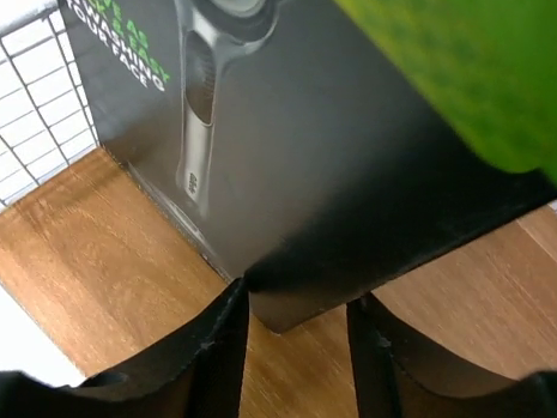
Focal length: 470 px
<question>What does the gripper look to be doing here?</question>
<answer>Grasping or placing a box by its corner.</answer>
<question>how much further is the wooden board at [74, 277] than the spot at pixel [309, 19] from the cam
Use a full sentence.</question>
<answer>The difference in camera distance, the wooden board at [74, 277] minus the spot at pixel [309, 19], is 106 mm.</answer>
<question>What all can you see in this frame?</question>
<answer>A dark printed box, a bright green object, a white wire grid, a wood-look surface and black gripper fingers.</answer>
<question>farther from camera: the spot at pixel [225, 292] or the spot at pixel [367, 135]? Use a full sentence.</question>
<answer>Comparing how far the spot at pixel [225, 292] and the spot at pixel [367, 135] are from the camera, the farther is the spot at pixel [225, 292].</answer>
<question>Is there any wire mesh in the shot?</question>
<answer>Yes, at upper left.</answer>
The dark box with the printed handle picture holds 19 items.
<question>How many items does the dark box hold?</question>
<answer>19 items</answer>
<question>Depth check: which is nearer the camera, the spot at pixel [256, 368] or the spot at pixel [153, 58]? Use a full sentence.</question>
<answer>Looking at the spot at pixel [256, 368] and the spot at pixel [153, 58], the camera sits closer to the spot at pixel [153, 58].</answer>
